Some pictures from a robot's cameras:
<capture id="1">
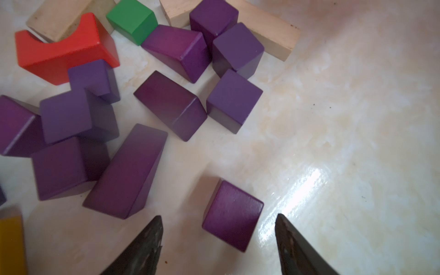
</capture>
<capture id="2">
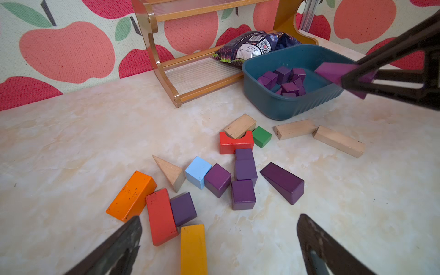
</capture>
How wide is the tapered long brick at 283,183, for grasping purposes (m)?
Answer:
~0.033 meters
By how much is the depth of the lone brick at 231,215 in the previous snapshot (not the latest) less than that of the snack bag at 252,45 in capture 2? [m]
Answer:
0.303 meters
